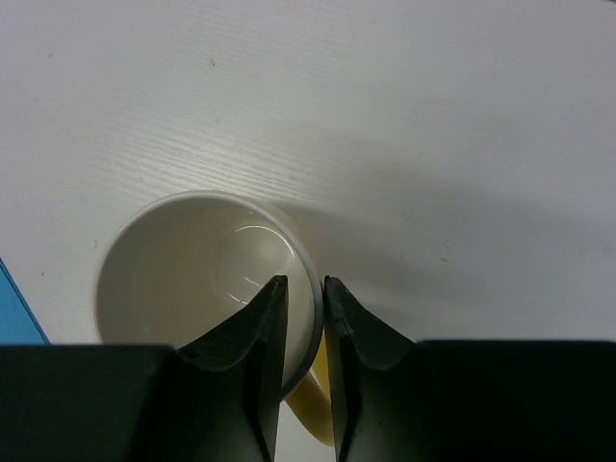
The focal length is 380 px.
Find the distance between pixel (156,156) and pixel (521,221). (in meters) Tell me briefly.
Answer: Going straight from pixel (156,156) to pixel (521,221) covers 0.220m.
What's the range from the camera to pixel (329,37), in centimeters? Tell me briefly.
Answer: Along the camera's viewing axis, pixel (329,37) is 21.9cm out.
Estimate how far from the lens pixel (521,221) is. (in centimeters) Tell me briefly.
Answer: The z-distance from the camera to pixel (521,221) is 22.1cm.
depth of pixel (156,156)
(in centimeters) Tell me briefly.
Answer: Measured from the camera, pixel (156,156) is 22.7cm away.
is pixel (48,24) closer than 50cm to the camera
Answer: Yes.
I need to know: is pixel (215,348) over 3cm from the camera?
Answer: Yes.
